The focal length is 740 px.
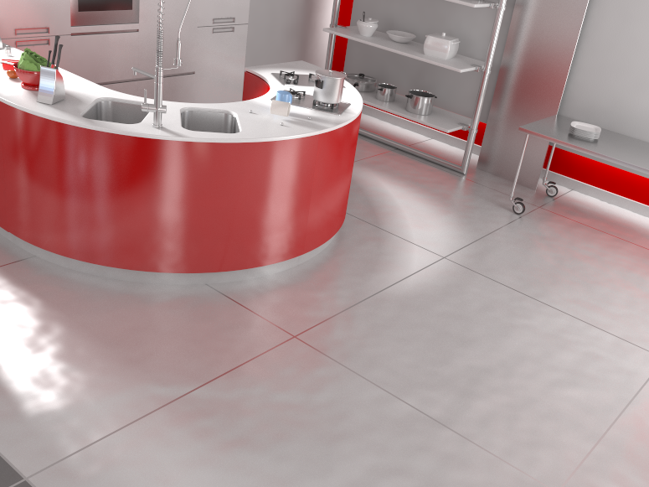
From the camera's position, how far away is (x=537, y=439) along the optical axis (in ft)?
11.1

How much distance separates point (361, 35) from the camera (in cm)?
672

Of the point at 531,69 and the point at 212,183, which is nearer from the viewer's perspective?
the point at 212,183

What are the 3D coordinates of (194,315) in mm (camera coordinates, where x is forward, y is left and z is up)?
(3943, 685, -381)

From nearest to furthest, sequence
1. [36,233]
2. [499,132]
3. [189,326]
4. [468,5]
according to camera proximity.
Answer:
[189,326]
[36,233]
[468,5]
[499,132]

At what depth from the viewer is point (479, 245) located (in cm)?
522

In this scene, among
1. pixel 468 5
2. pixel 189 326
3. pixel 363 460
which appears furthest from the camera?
pixel 468 5

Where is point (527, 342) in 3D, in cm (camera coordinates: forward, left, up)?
(413, -114, -56)

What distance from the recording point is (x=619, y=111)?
19.1 ft

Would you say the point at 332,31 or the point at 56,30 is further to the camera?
the point at 332,31

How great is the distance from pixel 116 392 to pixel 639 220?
4.58m

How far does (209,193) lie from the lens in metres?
3.96

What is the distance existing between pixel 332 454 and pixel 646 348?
2.17m

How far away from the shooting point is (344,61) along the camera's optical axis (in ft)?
25.6

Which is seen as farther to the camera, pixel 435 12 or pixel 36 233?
pixel 435 12

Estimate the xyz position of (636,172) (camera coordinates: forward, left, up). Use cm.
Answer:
(586, -249, 57)

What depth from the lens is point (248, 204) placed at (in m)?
4.08

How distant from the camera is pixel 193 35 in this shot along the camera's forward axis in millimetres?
6361

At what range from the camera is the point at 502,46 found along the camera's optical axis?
6330mm

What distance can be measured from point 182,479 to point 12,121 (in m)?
2.17

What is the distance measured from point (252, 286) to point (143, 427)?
4.36 feet

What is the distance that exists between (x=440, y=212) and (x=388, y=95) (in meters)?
1.57

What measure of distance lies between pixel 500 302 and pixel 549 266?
742 mm
